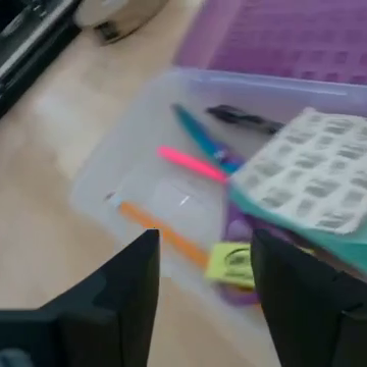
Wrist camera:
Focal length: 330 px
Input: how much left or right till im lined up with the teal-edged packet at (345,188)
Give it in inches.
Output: right by 2.6 in
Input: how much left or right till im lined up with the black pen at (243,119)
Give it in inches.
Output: right by 1.5 in
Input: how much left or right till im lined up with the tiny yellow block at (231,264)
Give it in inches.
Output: right by 0.7 in
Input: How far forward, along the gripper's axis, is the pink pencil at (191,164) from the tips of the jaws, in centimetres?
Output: 12.8 cm
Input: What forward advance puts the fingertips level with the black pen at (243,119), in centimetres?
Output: 13.6 cm
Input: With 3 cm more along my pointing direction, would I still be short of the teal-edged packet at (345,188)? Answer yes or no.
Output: yes
